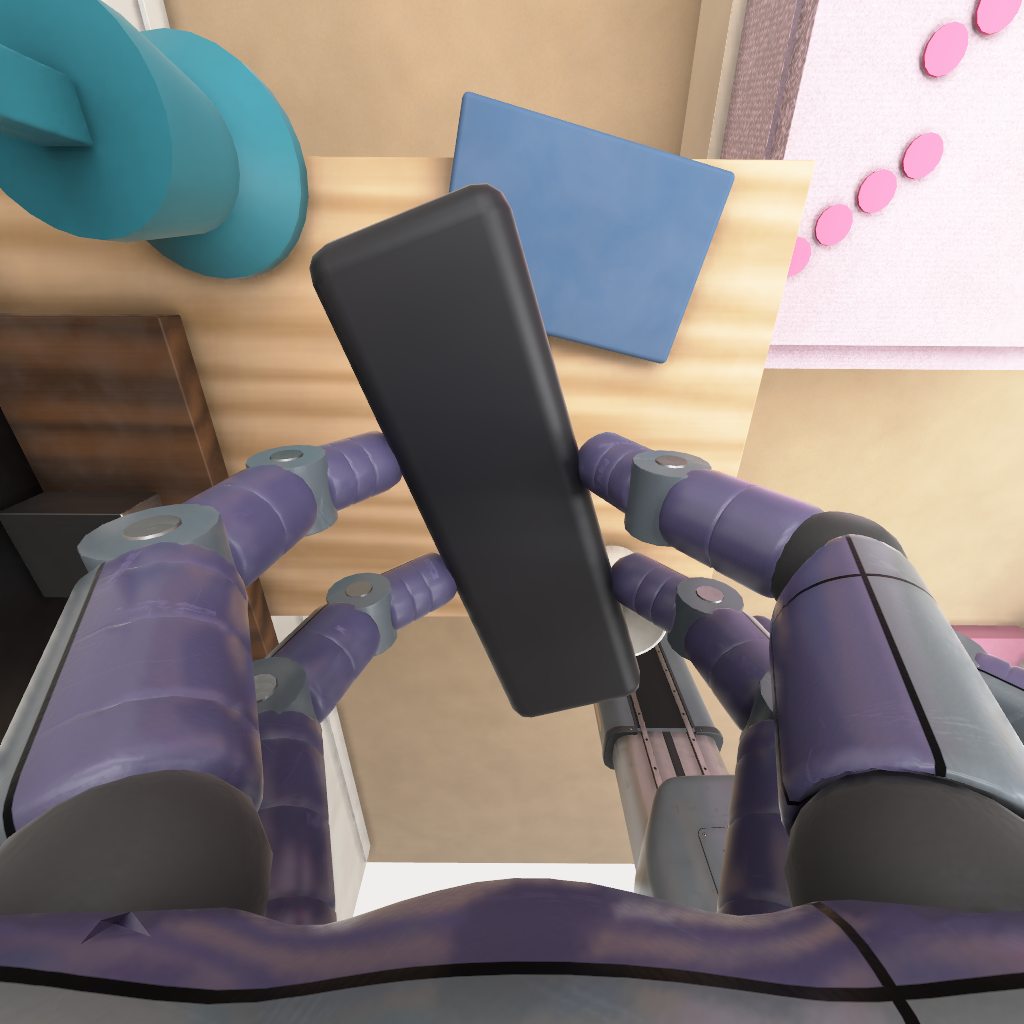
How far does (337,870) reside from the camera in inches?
96.07

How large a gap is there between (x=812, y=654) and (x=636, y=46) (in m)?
1.73

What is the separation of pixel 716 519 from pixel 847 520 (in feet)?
0.07

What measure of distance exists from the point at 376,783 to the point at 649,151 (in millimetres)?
3110

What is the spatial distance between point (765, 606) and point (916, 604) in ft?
7.60

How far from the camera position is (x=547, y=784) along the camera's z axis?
8.707 ft

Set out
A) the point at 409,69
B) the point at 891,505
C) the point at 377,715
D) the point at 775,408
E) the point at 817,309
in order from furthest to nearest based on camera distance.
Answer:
the point at 377,715 → the point at 891,505 → the point at 775,408 → the point at 409,69 → the point at 817,309

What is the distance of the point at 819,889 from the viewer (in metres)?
0.04

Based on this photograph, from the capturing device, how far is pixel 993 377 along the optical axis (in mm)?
1593

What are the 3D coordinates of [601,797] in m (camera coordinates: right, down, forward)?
(0.539, 1.720, 2.710)

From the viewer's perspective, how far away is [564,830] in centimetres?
286.8

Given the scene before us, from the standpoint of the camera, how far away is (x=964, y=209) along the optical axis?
0.88 m

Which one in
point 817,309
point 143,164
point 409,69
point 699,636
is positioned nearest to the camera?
point 699,636

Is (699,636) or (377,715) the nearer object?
(699,636)

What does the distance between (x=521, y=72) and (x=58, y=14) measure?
4.595 feet

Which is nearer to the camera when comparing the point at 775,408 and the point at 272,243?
the point at 272,243

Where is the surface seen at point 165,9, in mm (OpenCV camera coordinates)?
(-904, -1311, 1174)

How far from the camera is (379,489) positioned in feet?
0.44

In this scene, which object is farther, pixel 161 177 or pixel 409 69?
pixel 409 69

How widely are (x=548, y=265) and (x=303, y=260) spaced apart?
21.9cm

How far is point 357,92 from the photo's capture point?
49.16 inches

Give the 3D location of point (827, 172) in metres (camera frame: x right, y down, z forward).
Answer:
(0.602, -0.648, 0.858)

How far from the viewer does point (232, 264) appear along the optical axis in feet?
1.25
